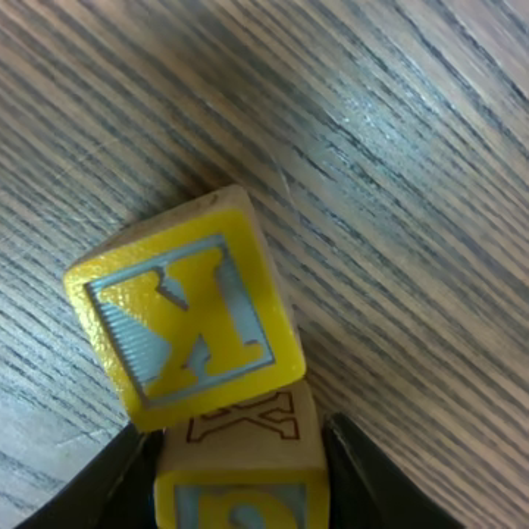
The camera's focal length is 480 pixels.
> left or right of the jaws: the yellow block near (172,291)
left
